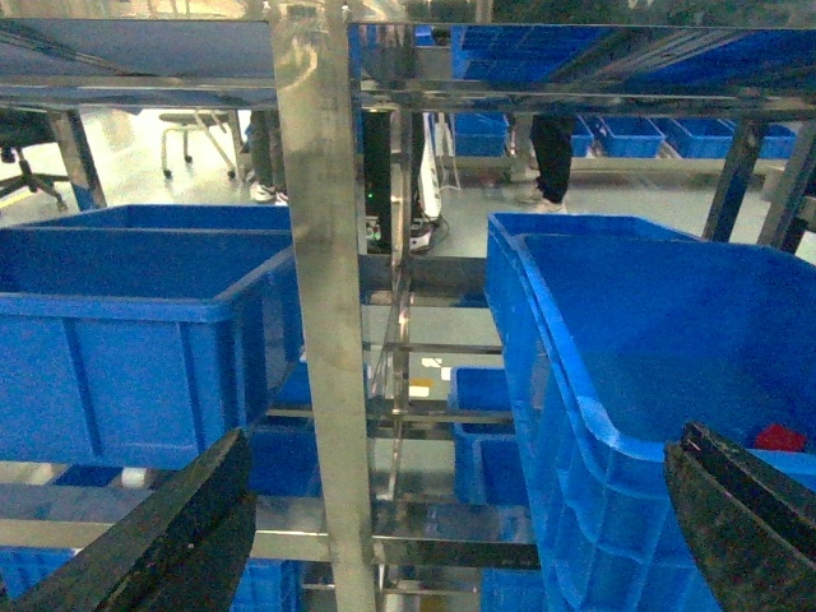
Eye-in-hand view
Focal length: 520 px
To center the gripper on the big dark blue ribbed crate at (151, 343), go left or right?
I'm going with left.
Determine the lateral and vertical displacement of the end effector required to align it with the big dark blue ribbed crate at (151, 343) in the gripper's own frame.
Move the gripper 9.4 inches left and 6.9 inches down.
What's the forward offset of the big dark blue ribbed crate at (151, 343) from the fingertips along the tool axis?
About 11.7 inches along the axis.
